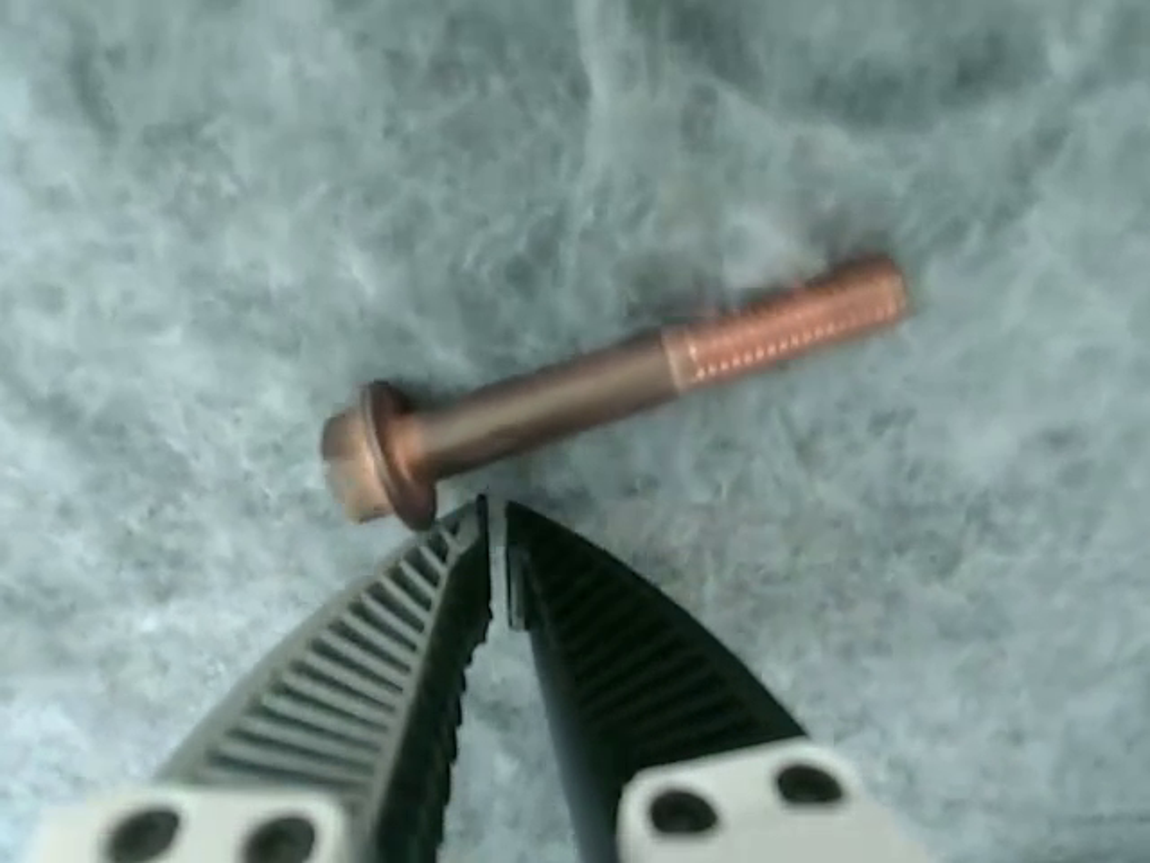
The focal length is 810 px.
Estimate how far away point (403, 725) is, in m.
0.085
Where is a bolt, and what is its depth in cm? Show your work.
Location: (611, 385)
Edges: (326, 473), (863, 335)
Size in pixels = √((863 - 326)² + (473 - 335)²) = 554 px
Real size ≈ 7.9 cm
Depth = focal length × real size / size in pixels = 810 × 7.9 / 554 = 11.6 cm
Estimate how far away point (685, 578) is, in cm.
14.3
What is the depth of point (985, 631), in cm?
15.0
